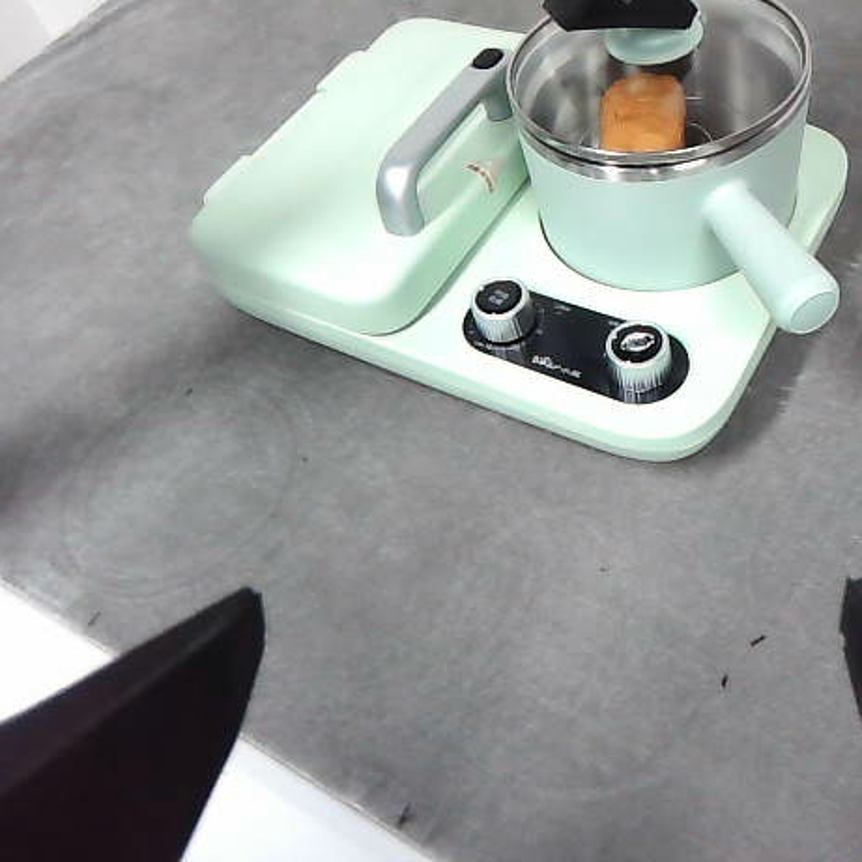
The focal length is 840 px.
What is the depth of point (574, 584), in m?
0.439
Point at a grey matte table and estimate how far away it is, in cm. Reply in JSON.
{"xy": [502, 584], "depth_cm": 44.5}
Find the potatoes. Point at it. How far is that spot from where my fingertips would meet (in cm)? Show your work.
Where the fingertips would meet: at (558, 613), depth ≈ 12.3 cm
Potatoes: at (644, 113), depth ≈ 43.4 cm
Forward = object depth - fingertip depth = 43.4 - 12.3 = 31.1 cm
Right of the fingertips ≈ 4.6 cm
Down from the fingertips ≈ -18.3 cm
Total distance = sqrt(forward^2 + right^2 + down^2) = sqrt(31.1^2 + 4.6^2 + (-18.3)^2) = 36.4 cm
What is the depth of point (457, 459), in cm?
49.6
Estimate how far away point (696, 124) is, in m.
0.488
